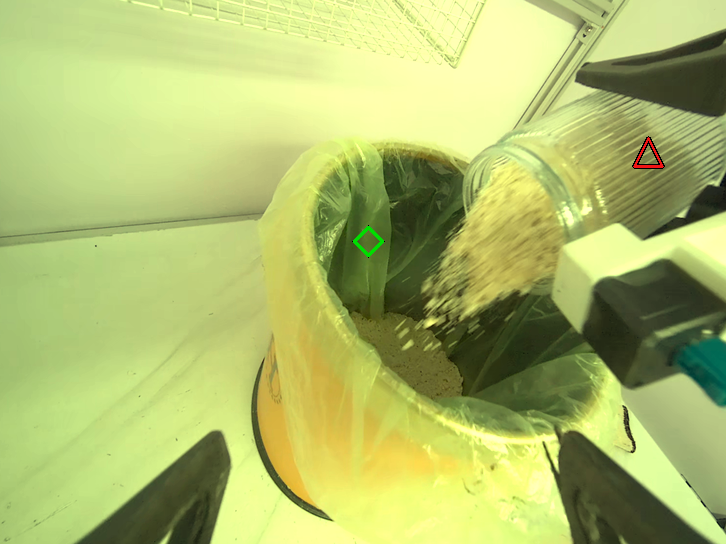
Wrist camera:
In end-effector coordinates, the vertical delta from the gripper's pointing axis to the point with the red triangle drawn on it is 6.4 cm up.
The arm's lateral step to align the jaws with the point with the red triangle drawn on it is 10.7 cm right.
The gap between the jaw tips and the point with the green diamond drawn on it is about 22.1 cm.
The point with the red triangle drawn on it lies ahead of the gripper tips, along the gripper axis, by 8.3 cm.
